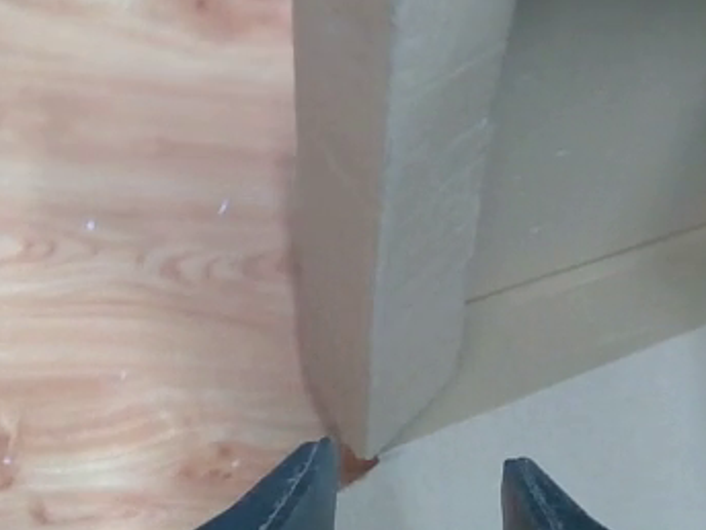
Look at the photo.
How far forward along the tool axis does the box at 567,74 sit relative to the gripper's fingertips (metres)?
0.198 m more.
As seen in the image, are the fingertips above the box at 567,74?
No.
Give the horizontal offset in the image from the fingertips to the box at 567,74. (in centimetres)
Roughly 5.2 cm to the right for the box at 567,74.
